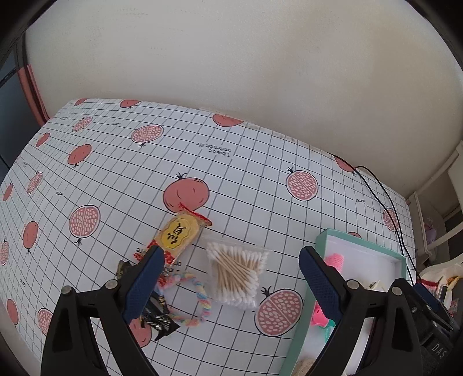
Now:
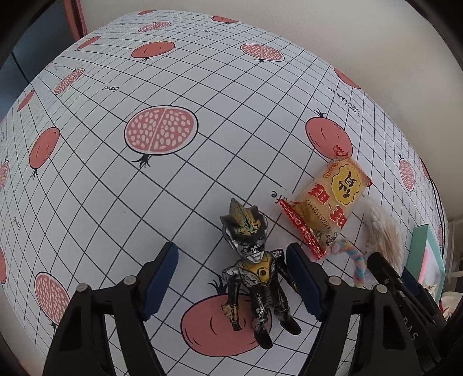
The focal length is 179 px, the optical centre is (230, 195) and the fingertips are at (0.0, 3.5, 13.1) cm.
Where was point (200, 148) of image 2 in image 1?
[101, 230]
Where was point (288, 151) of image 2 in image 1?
[147, 219]
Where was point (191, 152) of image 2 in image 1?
[98, 233]
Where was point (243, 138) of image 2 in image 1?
[121, 218]
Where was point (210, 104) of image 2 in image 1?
[106, 199]
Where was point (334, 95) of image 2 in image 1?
[201, 148]
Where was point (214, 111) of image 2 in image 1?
[107, 203]
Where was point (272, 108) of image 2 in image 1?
[140, 189]
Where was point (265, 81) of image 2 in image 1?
[140, 166]
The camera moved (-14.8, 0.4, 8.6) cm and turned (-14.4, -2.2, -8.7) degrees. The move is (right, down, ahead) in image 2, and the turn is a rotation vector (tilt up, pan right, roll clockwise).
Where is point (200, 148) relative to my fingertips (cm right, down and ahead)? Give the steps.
Same point in image 1: (101, 230)
Lens distortion: too large to triangulate
Depth by eye ≈ 13.8 cm
Right of the camera ≈ -2.4 cm
Down from the camera ≈ -3.8 cm
From the fingertips = (right, down, depth) - fingertips = (-2.4, -3.8, 13.8) - (0.0, 3.5, 13.1) = (-2.4, -7.3, 0.7) cm
Would the fingertips close on that exact spot? no
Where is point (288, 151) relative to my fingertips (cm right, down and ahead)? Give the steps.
Same point in image 1: (147, 219)
Lens distortion: too large to triangulate
Depth by eye ≈ 15.1 cm
Right of the camera ≈ 5.2 cm
Down from the camera ≈ -4.0 cm
From the fingertips = (right, down, depth) - fingertips = (5.2, -4.0, 15.1) - (0.0, 3.5, 13.1) = (5.2, -7.5, 2.0) cm
Would the fingertips close on that exact spot? no
